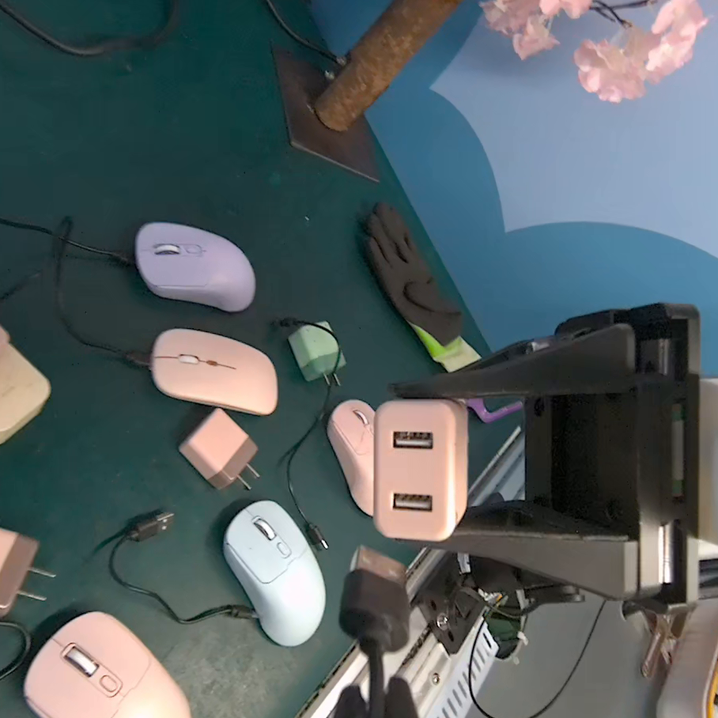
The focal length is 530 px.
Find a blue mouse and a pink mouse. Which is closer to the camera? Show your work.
Blue mouse: at (268, 553), depth ≈ 39.6 cm
Pink mouse: at (100, 689), depth ≈ 30.0 cm
Comparison: 30.0 < 39.6
Closer: pink mouse
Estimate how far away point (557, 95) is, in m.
0.656
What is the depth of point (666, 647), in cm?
81.6
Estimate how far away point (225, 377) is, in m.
0.428
